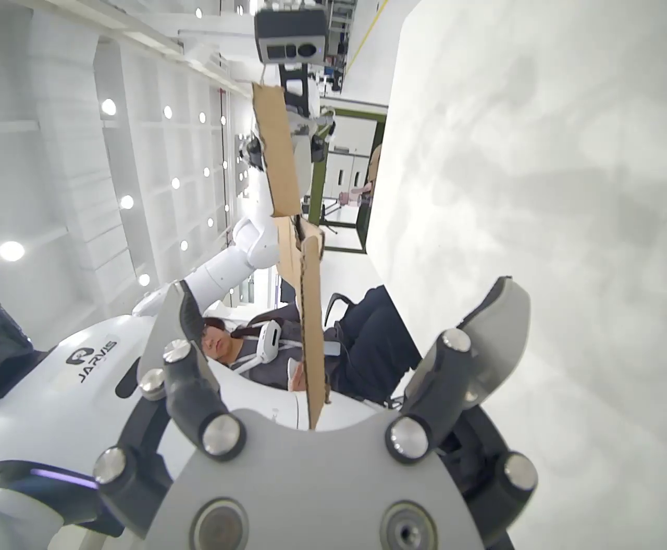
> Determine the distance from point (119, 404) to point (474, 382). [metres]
0.431 metres
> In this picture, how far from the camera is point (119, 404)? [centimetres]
31.1 centimetres
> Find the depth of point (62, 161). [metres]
3.334 metres
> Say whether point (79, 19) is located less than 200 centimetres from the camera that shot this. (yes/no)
No
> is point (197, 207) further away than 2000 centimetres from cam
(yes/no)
No
